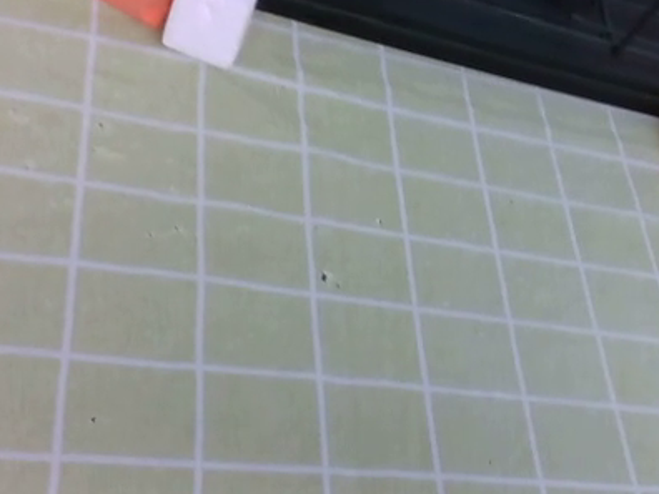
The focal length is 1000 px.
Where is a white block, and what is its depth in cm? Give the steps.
Position in the image: (212, 7)
Edge pixels: (174, 0), (247, 27)
Size in pixels = √((247 − 174)² + (27 − 0)²) = 78 px
Physical size ≈ 3.4 cm
Depth = focal length × physical size ÷ size in pixels = 1000 × 3.4 ÷ 78 = 43.6 cm
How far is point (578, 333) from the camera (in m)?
0.48
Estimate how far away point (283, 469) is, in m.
0.37
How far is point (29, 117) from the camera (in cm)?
42.0
